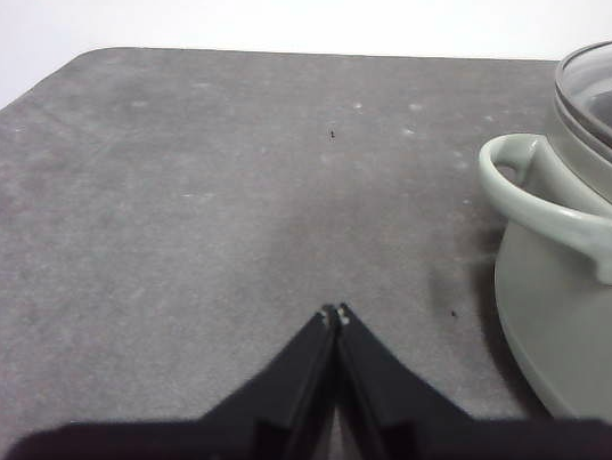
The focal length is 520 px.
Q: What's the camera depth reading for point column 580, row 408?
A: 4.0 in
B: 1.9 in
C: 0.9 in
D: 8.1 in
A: D
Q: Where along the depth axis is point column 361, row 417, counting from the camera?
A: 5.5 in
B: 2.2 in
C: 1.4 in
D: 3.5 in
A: D
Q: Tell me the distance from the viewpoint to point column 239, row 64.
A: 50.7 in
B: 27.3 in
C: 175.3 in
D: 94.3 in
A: B
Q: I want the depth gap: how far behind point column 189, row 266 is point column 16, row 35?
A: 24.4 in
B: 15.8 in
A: B
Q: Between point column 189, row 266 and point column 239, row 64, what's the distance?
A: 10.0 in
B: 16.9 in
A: B
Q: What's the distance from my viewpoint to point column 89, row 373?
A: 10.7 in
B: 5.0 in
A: A
